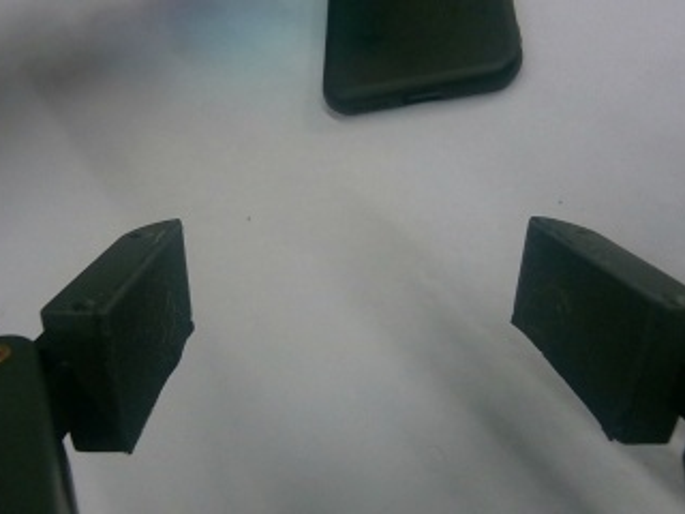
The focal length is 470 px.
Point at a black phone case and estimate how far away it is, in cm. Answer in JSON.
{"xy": [422, 52], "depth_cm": 18.1}
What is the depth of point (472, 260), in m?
0.151
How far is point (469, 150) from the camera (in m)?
0.168
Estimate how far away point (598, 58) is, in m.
0.168
